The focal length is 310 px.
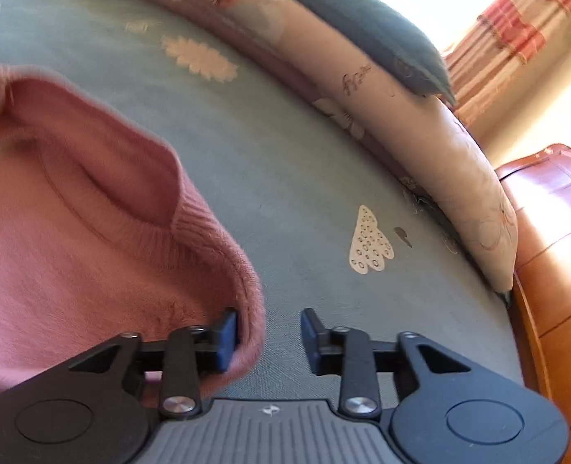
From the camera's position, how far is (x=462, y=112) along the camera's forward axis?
5.336 ft

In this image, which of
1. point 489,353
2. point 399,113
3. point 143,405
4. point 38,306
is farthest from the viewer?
point 399,113

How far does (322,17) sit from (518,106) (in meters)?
1.87

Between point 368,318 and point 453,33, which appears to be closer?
point 368,318

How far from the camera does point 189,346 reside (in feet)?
0.26

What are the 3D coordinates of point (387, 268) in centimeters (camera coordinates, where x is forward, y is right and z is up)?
(34.2, 11.9, -4.2)

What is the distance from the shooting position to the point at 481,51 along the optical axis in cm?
143.1

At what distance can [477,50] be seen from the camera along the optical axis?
1.43 meters

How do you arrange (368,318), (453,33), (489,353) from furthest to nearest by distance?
(453,33), (489,353), (368,318)

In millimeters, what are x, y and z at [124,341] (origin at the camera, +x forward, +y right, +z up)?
(77, -47, -32)

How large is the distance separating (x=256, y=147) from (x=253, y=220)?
12.2 centimetres

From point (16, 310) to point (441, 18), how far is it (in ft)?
7.89

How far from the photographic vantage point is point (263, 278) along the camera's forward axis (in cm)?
22.4

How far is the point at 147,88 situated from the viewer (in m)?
0.29

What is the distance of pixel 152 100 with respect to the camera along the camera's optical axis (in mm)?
284

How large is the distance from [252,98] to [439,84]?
1.271 feet

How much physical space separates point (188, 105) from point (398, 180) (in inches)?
17.81

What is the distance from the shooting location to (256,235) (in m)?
0.25

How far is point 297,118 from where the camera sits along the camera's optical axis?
0.48 metres

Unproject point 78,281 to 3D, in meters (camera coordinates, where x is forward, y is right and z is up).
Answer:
(0.123, -0.100, -0.023)

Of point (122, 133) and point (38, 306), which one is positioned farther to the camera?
point (122, 133)

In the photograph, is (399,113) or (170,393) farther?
(399,113)

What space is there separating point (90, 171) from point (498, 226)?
28.75 inches
